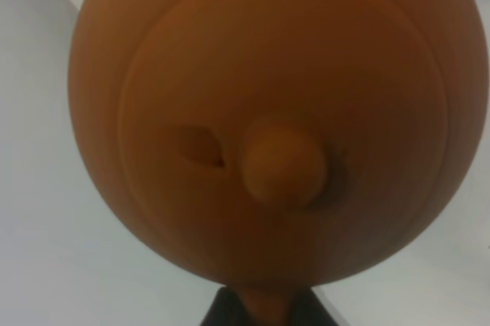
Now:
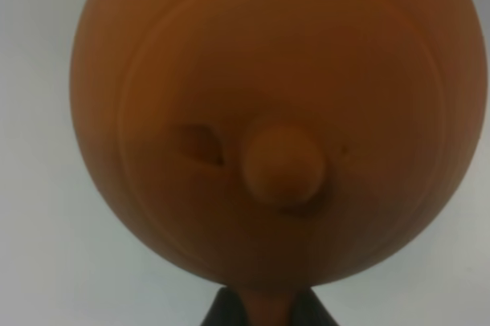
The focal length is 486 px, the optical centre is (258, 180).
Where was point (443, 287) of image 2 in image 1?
[422, 269]
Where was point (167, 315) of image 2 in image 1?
hidden
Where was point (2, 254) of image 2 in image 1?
[143, 310]
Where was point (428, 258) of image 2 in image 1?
[405, 253]
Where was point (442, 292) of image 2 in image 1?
[423, 272]
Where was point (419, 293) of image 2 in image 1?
[409, 275]
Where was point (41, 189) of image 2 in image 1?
[155, 269]
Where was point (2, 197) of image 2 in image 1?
[134, 279]
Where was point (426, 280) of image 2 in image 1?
[410, 267]
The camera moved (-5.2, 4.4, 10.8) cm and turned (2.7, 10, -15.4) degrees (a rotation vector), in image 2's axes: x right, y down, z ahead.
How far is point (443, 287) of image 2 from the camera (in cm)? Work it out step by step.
In image 1: (422, 269)
Lens distortion: small
Without the rotation = (422, 269) rotated by (-2.7, -10, 15.4) degrees = (303, 317)
Shift in x = 303 - 443 = -140 px
Pixels from centre = 303 - 258 = 45 px
Depth = (focal length * move right - pixels from centre * move ahead) / shift = (486 * (-5.2) - 45 * 10.8) / (-140) = (-2527.2 - 486) / (-140) = -3013.2 / (-140) = 21.5 cm
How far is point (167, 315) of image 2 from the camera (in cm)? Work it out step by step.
In image 1: hidden, so can't triangulate
Depth by eye ≈ 23.7 cm
